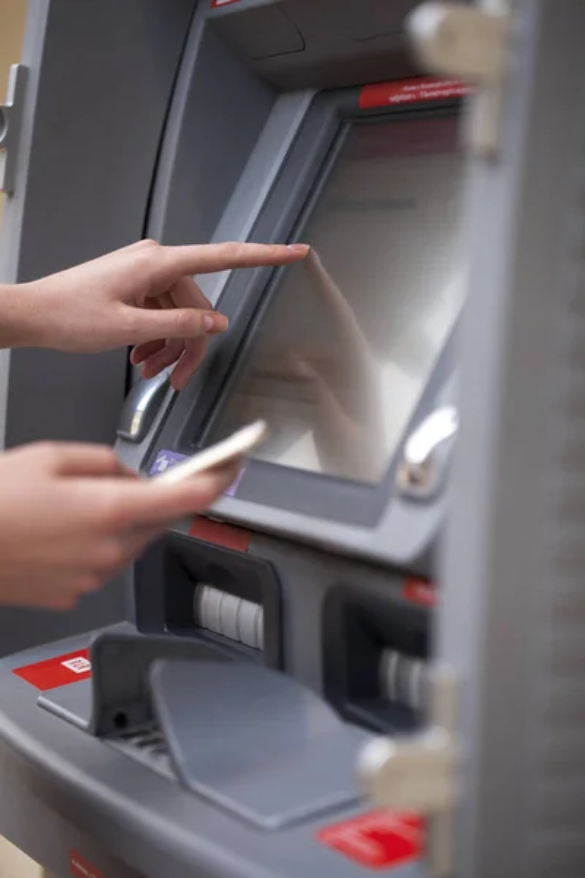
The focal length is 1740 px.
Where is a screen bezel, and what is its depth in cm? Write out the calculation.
Pixel: (259, 296)
Endpoints: (268, 507), (325, 94)
Size in pixels = √((325 - 268)² + (507 - 94)²) = 417 px
Real size ≈ 26.0 cm
Depth = focal length · real size / size in pixels = 1740 · 26.0 / 417 = 108.5 cm
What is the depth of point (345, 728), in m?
0.910
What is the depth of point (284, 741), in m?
0.903
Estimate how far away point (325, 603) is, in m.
0.929
